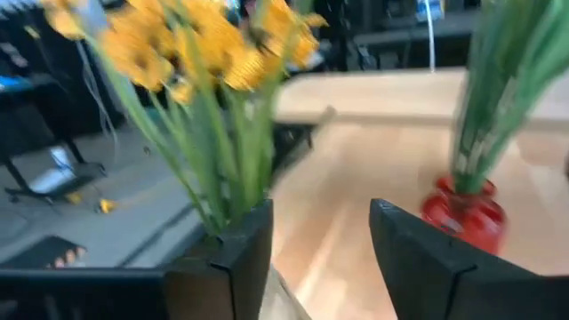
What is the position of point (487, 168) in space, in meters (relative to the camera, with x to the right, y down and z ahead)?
(0.123, 0.003, 0.175)

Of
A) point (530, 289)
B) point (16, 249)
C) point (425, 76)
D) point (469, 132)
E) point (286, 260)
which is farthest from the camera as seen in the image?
point (16, 249)

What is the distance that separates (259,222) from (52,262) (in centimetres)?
229.6

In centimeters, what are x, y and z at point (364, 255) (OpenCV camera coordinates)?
(8.7, 10.4, 32.3)

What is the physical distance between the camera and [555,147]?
0.462 m

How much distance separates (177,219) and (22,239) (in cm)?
114.6

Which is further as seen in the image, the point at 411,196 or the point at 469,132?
the point at 411,196

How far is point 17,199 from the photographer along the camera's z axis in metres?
2.649

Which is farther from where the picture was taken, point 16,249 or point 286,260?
point 16,249

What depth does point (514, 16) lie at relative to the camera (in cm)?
13.2

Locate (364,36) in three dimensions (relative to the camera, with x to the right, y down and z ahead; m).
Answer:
(0.282, -0.465, 1.049)

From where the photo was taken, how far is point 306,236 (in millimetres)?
367

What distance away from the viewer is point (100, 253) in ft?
5.805

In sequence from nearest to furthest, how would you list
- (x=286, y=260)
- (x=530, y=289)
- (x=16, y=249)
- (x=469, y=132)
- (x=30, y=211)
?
(x=530, y=289), (x=469, y=132), (x=286, y=260), (x=16, y=249), (x=30, y=211)

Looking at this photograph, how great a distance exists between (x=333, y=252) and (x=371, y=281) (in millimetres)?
55

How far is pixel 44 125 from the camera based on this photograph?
2594 mm

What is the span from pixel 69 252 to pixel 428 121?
2.261m

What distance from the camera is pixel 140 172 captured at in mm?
2777

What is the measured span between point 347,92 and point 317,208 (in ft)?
0.551

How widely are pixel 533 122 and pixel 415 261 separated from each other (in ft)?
0.793

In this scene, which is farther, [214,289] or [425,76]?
[425,76]

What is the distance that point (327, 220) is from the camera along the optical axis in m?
0.388

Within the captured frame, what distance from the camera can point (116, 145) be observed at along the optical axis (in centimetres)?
362.8
